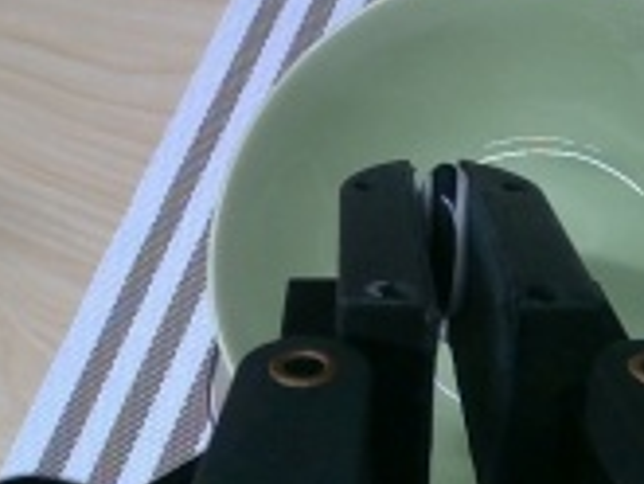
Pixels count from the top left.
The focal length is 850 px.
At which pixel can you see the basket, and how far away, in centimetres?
I'd need a view that shows the basket, and this one doesn't.
Point to a green bowl, then give the depth in centimetres.
x=536, y=134, 22 centimetres
please estimate depth for pixel x=240, y=193
Give it in centimetres. No need to be exact.
roughly 21 centimetres
